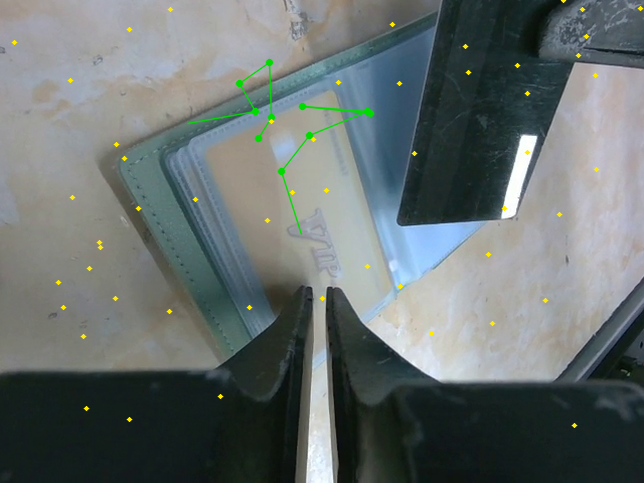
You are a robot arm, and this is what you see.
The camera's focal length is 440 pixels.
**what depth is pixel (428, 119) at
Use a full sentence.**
The range from the camera to pixel (428, 119) is 5.7 inches.

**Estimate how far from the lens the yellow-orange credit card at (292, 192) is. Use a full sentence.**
The distance from the camera to the yellow-orange credit card at (292, 192) is 5.8 inches.

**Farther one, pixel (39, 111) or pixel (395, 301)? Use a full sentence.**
Between pixel (39, 111) and pixel (395, 301), the object deeper in the scene is pixel (395, 301).

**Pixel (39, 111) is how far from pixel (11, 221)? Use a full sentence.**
Pixel (39, 111) lies at a distance from pixel (11, 221) of about 1.2 inches.

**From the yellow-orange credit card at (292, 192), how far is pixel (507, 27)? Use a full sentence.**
The Euclidean distance from the yellow-orange credit card at (292, 192) to pixel (507, 27) measures 3.3 inches.

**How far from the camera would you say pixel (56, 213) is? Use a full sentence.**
In this image, the depth of pixel (56, 213) is roughly 4.6 inches.

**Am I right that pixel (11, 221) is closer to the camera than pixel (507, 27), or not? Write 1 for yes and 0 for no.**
1

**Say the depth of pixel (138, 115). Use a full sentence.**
The depth of pixel (138, 115) is 4.9 inches.

